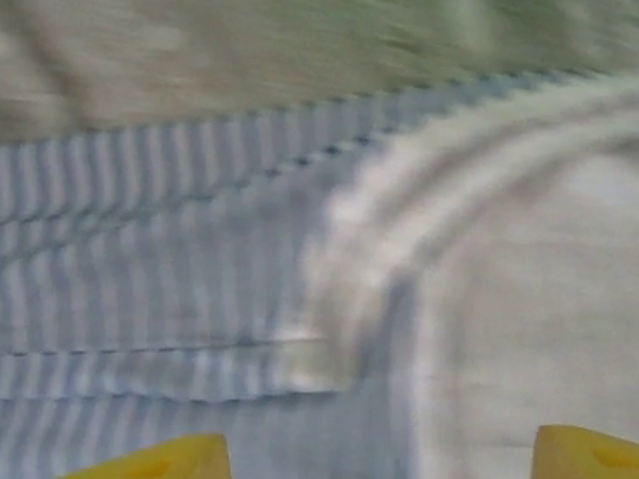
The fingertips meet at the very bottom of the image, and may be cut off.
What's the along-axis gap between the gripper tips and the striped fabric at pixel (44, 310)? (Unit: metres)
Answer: 0.121 metres
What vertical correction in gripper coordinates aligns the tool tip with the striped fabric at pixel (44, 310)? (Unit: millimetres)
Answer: down 56 millimetres
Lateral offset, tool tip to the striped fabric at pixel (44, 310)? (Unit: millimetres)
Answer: left 112 millimetres
